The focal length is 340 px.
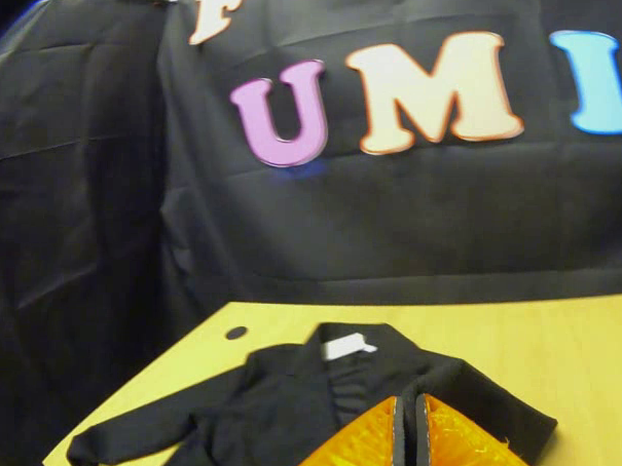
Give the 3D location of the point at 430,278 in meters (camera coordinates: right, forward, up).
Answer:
(0.295, 0.797, -0.125)

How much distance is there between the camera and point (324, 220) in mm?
891

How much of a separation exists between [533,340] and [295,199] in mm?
692

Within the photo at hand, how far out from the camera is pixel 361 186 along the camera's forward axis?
0.815 m

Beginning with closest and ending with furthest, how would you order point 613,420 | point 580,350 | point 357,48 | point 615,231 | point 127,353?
point 613,420
point 580,350
point 615,231
point 357,48
point 127,353

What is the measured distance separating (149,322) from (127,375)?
218 mm

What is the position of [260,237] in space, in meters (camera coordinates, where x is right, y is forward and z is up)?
(-0.151, 1.011, -0.011)

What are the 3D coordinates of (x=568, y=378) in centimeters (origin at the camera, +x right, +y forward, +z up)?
(30.9, 29.1, -19.8)

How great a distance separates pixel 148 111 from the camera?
100.1 cm

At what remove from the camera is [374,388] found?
41.2 centimetres

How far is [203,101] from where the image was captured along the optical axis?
973 millimetres

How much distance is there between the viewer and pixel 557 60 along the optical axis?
0.501 meters

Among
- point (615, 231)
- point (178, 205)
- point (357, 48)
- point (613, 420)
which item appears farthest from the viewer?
point (178, 205)

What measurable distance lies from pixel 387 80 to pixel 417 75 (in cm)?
7.2

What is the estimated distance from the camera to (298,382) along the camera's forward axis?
0.471 meters

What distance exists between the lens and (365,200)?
2.692 feet

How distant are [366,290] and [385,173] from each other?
0.358 metres

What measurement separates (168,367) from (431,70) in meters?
0.913

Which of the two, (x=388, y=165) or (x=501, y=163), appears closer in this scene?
(x=501, y=163)

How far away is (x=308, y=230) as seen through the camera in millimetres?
923

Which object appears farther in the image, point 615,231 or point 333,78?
point 333,78

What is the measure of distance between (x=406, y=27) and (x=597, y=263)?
2.582ft

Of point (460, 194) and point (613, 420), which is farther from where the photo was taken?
point (460, 194)
